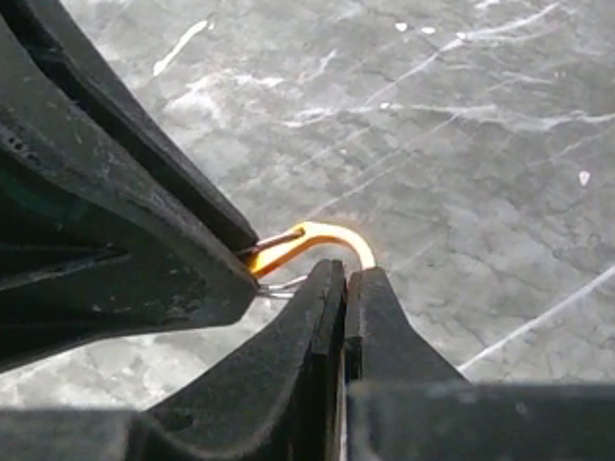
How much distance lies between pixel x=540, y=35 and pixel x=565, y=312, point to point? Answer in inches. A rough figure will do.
They're about 4 in apart.
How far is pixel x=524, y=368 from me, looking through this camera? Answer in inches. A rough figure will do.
I'd say 10 in.
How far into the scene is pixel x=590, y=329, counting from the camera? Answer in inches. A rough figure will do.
Looks like 10 in.
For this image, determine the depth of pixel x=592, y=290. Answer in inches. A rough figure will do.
The depth is 10 in.
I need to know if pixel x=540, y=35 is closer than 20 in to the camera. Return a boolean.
True
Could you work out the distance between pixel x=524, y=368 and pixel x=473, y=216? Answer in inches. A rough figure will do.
They're about 2 in apart.
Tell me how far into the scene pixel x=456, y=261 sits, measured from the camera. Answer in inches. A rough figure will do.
Depth: 11 in.
